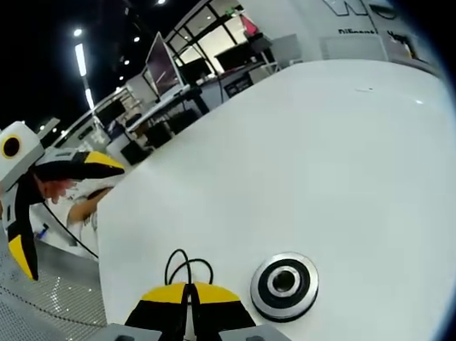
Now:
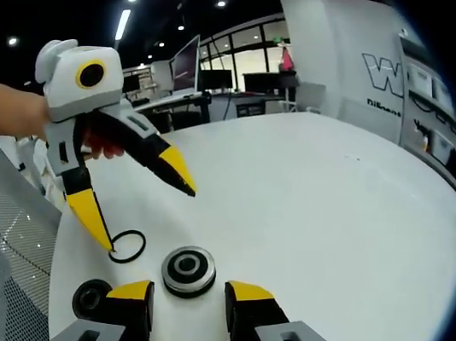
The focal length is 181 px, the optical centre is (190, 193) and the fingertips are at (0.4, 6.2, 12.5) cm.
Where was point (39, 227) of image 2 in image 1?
[82, 288]
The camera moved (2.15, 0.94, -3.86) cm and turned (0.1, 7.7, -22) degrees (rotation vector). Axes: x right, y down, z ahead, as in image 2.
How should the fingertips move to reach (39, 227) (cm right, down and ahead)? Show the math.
Same point in image 1: (82, 288)
Lens distortion: too large to triangulate
Depth ≈ 20.8 cm
Right of the camera ≈ -23.6 cm
Down from the camera ≈ 5.4 cm
Offset = (right, down, depth) − fingertips = (-23.6, 5.4, 20.8) − (0.4, 6.2, 12.5) = (-24.0, -0.8, 8.3) cm
Would the fingertips close on that exact spot? no
